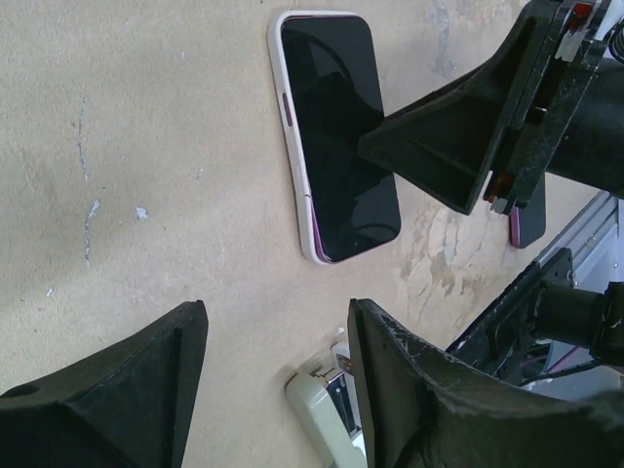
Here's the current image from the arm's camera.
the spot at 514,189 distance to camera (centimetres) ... 21
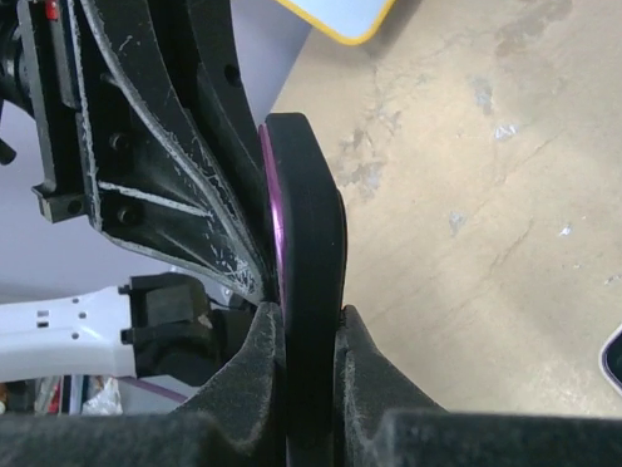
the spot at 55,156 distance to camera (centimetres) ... 21
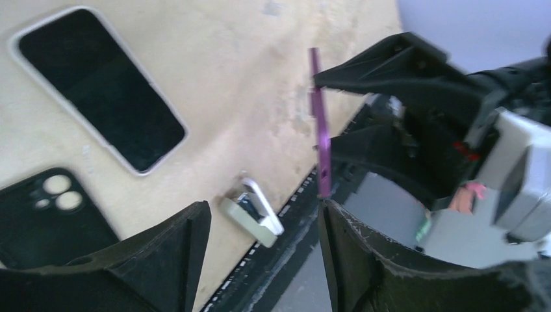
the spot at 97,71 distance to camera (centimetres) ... 25
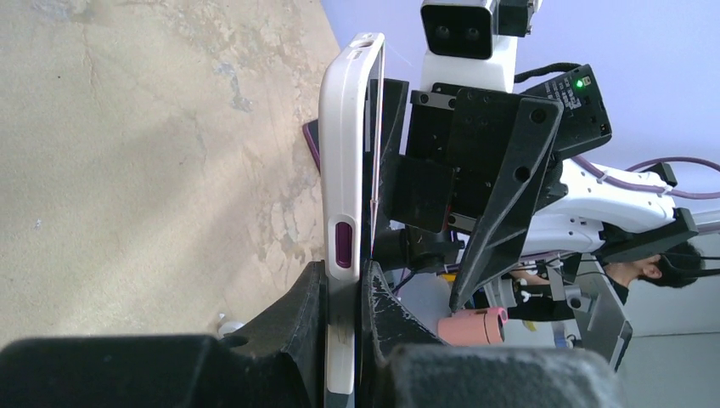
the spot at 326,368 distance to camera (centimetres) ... 12
